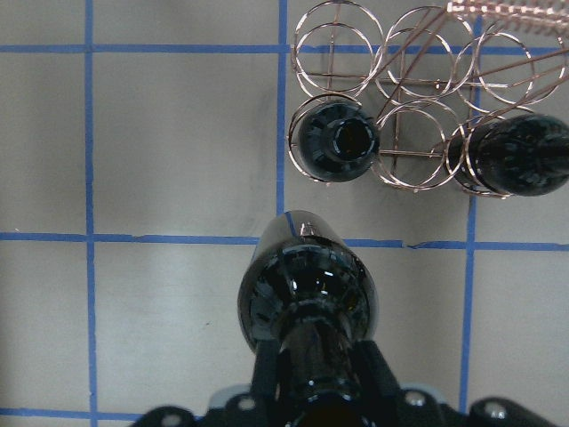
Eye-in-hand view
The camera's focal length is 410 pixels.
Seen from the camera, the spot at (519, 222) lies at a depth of 51.0 cm.
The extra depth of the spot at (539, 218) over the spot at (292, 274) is 31.0 cm.
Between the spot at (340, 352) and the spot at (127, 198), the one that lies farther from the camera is the spot at (127, 198).
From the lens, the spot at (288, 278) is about 19.8 cm away.
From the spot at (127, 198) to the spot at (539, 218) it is 51.7 cm.
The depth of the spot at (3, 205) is 52.9 cm.
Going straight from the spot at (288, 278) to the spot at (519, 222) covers 42.4 cm.
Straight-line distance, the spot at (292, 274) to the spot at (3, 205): 49.9 cm.
